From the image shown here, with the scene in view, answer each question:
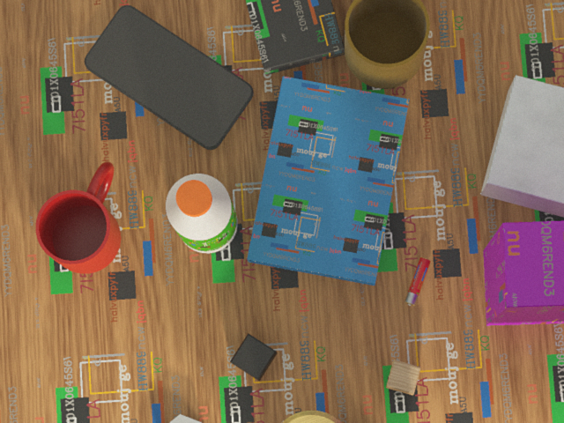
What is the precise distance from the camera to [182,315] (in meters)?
1.672

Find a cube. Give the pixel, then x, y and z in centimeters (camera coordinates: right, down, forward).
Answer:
(254, 357), at (-2.5, 13.2, 163.4)

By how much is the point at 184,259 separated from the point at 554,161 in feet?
1.156

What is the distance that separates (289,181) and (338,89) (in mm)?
97

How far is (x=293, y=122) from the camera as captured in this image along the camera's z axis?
5.479 ft

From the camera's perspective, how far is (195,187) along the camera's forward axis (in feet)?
4.987

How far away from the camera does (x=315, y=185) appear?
1.661 m

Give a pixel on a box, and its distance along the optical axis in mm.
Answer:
[525, 274], 1469 mm

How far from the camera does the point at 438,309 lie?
1666 millimetres

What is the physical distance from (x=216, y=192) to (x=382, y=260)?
20.3 cm

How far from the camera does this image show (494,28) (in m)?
1.700

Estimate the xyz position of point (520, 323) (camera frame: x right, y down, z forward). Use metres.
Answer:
(0.218, 0.103, 1.653)

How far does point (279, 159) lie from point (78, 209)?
0.194 meters

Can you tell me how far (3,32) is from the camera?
1714 mm

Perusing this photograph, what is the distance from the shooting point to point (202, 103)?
5.545 feet

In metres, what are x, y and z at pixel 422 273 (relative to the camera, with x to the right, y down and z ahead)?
(0.129, 0.057, 1.660)
